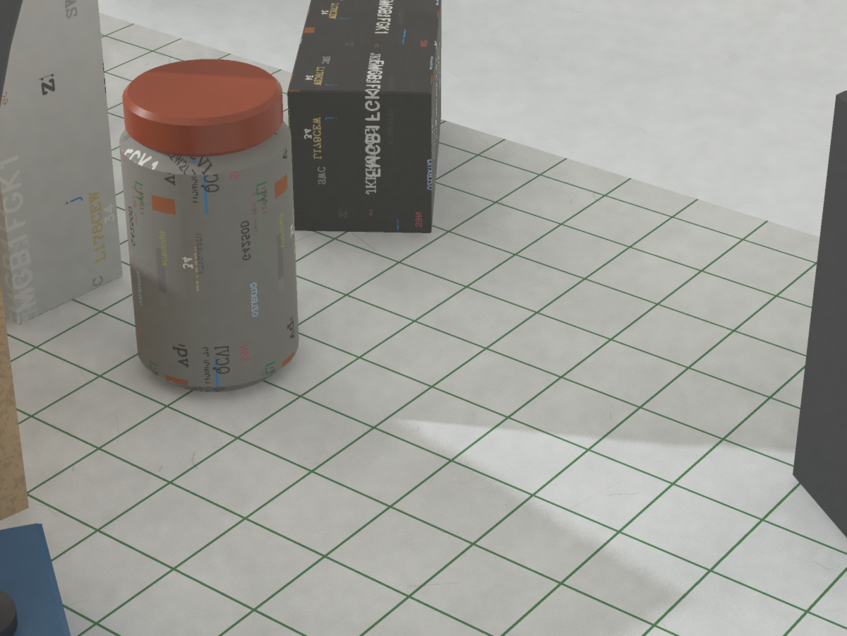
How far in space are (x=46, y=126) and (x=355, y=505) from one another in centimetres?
20.6

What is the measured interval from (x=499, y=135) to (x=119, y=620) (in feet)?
7.277

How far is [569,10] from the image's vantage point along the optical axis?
3.233 m

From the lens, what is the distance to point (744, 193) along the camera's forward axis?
2.641m

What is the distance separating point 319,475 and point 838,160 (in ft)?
0.703

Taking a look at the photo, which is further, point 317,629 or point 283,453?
point 283,453

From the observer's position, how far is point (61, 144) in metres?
0.773

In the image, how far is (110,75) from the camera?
1012mm

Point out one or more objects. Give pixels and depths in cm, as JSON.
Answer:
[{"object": "box", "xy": [366, 116], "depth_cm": 83.0}]

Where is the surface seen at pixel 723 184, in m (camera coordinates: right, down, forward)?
(0.413, -0.184, 2.666)

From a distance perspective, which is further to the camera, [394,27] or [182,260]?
[394,27]

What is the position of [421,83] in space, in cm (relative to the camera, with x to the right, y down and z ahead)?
(-0.1, -10.1, 83.3)

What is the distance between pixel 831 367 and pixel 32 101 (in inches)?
12.70

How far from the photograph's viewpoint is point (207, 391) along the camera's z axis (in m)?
0.744

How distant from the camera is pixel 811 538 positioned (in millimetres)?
664

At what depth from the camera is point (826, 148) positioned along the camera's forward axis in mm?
2766

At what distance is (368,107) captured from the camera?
828 millimetres

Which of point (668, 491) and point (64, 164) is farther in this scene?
point (64, 164)
